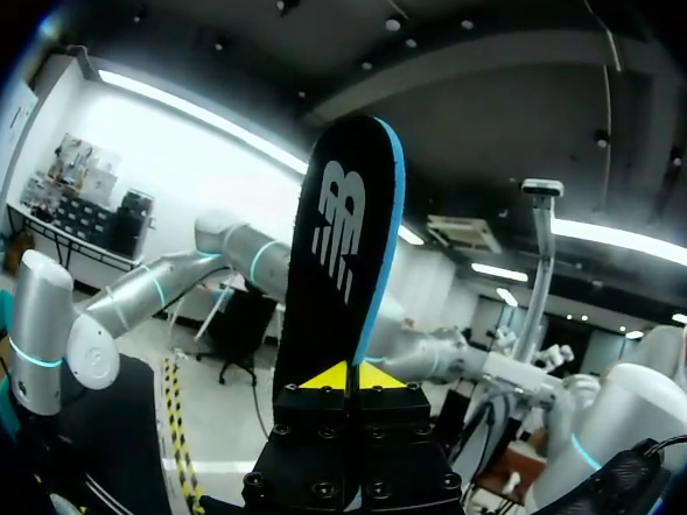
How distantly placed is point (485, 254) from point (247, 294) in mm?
4245

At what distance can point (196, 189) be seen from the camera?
8.280 feet

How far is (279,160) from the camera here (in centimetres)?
308.2

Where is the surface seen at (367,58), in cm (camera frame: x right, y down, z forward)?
(19.4, -185.3, 172.4)

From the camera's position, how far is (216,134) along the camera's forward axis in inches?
100.04

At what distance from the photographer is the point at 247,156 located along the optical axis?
2861mm

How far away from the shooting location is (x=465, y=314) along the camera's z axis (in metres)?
5.49

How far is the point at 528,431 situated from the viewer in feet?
6.40

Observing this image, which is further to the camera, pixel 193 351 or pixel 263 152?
pixel 263 152

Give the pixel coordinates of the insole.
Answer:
(337, 251)

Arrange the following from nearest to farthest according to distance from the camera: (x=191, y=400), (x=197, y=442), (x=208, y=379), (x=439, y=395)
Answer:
(x=197, y=442) → (x=191, y=400) → (x=208, y=379) → (x=439, y=395)

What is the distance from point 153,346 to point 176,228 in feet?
4.52

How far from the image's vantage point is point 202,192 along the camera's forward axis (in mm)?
2584

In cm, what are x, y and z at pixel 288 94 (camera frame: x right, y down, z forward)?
(-74.0, -213.5, 266.1)

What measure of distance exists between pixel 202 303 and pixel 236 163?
6.058ft

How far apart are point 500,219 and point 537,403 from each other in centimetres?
367.4

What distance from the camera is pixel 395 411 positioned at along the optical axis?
0.243 ft
